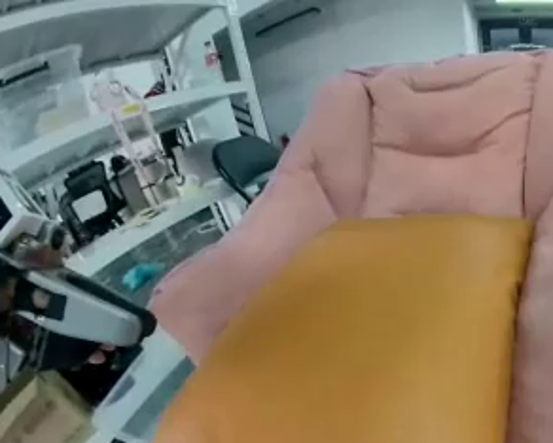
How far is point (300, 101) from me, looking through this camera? Roughly 524.0cm from the viewpoint.
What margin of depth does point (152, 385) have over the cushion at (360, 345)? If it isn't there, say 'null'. My estimate is 77.3cm.
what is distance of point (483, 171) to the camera It's about 47.4cm away.
